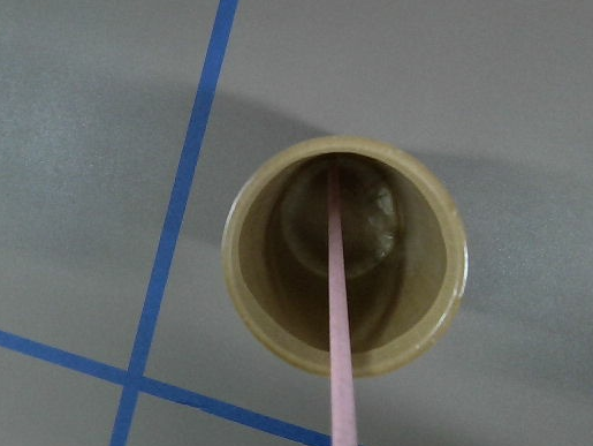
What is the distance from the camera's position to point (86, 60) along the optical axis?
30.2cm

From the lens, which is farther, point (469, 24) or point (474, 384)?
point (474, 384)

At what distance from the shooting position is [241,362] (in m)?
0.32

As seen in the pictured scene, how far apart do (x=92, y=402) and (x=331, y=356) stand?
0.21 metres

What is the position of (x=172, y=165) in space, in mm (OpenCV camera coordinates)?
(-73, -34, 308)

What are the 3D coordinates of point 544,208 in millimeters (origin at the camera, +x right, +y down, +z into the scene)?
(136, -8, 300)

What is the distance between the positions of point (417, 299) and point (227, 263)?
0.07 meters

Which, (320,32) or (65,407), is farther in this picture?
(65,407)

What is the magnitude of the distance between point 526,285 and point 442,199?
161mm

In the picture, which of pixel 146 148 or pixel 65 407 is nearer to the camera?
pixel 146 148

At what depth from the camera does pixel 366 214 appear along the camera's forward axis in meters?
0.29

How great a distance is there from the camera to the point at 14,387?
1.083 ft

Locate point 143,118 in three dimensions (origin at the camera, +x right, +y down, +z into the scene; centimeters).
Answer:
(-8.9, -6.1, 30.5)

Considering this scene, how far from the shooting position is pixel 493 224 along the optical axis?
30.2 centimetres

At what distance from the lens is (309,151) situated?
176 millimetres

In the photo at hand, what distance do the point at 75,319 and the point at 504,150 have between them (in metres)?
0.27

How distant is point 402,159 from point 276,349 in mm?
77

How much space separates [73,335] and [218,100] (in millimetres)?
169

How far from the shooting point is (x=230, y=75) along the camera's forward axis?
0.30 meters

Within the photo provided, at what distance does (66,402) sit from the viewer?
1.081 ft

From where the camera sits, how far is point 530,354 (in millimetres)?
310
